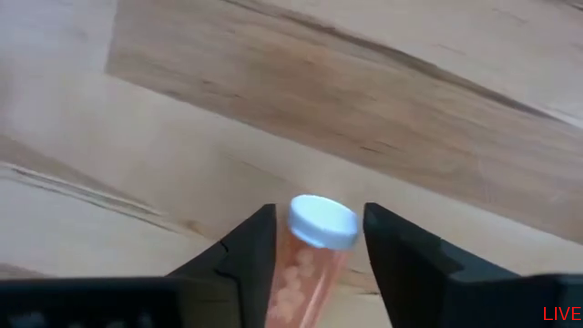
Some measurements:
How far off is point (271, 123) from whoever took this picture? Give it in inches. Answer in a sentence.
Its depth is about 4.3 inches.

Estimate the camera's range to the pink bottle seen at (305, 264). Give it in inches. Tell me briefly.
Depth: 4.4 inches.

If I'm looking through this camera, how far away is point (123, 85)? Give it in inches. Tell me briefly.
4.0 inches from the camera.

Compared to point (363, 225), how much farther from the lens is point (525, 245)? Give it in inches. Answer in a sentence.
The gap is 0.9 inches.

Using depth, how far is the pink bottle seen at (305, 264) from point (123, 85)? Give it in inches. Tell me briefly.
Straight line: 3.6 inches.

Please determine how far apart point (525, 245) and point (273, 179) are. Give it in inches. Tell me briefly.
Approximately 4.6 inches.

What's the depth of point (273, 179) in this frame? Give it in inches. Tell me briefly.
4.5 inches, roughly.

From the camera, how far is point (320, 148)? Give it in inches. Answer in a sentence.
It's about 4.4 inches away.

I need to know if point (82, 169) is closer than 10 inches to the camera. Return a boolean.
True

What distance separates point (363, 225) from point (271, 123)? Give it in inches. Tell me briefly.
Approximately 2.0 inches.

